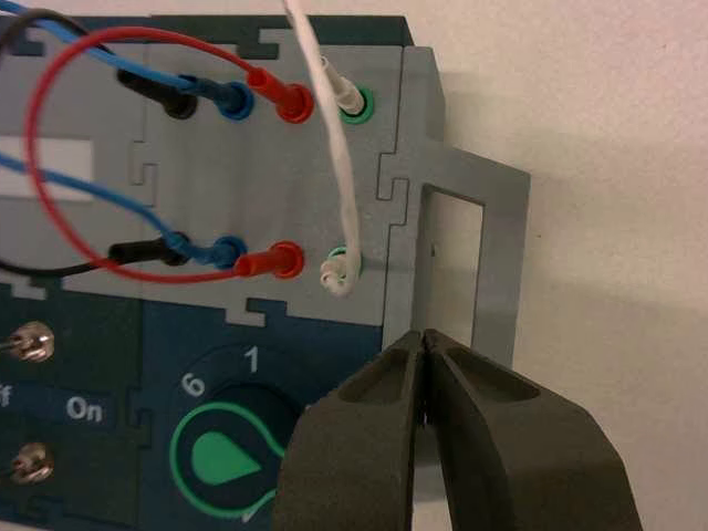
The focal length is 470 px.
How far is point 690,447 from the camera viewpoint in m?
0.224

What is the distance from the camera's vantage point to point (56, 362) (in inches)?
8.33

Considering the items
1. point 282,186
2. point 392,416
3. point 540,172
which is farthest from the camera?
point 540,172

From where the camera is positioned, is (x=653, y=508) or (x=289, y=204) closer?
(x=289, y=204)

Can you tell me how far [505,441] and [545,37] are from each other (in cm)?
22.4

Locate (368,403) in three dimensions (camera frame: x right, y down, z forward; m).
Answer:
(0.003, 0.026, 0.089)

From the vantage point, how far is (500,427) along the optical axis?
7.6 cm

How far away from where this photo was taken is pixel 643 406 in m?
0.228

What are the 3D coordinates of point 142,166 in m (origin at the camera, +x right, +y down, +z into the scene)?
(-0.083, -0.039, 0.194)

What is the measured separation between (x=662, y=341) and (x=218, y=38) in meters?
0.245

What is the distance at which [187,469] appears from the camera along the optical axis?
0.575 feet

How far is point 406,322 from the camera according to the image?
17.2 cm

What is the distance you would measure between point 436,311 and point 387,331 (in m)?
0.078

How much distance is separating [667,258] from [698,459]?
105 mm

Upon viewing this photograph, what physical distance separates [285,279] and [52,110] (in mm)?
120

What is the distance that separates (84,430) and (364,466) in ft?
0.614

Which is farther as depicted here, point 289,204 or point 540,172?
point 540,172

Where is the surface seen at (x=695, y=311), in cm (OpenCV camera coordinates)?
(17.0, 2.3, 21.9)

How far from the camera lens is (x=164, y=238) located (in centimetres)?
18.2

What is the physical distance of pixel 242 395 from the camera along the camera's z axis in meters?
0.179

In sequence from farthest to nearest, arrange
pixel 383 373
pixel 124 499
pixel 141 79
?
1. pixel 124 499
2. pixel 141 79
3. pixel 383 373

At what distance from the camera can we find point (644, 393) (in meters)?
0.228

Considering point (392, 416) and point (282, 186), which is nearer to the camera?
point (392, 416)
